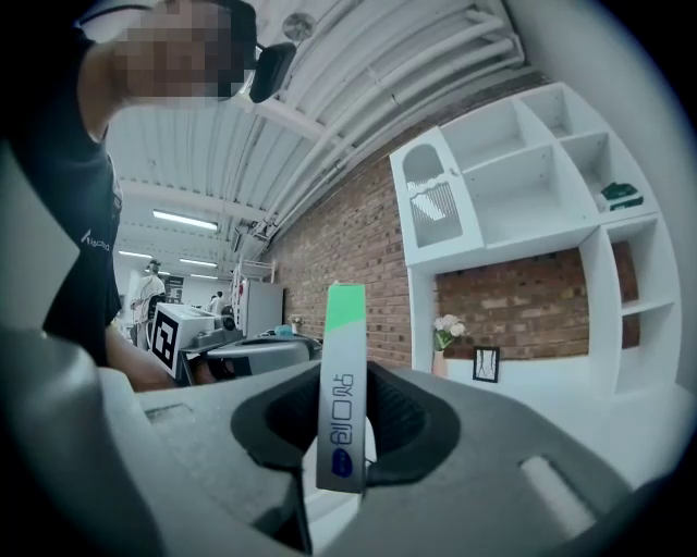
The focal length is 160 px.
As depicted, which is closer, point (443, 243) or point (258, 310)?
point (443, 243)

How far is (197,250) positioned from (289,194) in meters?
4.324

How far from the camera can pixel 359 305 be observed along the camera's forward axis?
4.09 inches

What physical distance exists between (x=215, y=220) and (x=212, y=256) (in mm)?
2031

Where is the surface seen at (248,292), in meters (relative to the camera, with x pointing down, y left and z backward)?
(0.205, 1.447, -2.141)

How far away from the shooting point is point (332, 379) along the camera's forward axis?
85 mm

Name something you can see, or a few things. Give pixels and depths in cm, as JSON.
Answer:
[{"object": "box", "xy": [341, 371], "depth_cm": 8.7}]

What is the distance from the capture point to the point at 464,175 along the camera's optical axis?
0.541m

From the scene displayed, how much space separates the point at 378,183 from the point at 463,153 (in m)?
0.777

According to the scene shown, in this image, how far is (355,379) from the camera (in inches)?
3.31

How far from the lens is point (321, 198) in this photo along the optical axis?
2.135 metres

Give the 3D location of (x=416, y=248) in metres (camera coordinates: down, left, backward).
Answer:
(-0.123, -0.281, -0.661)

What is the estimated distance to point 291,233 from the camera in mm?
2791

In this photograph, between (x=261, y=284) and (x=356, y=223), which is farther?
(x=261, y=284)

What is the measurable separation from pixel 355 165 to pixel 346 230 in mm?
799

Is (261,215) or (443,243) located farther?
(261,215)

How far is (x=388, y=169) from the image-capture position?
1.291 m

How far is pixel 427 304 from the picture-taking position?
2.504 ft
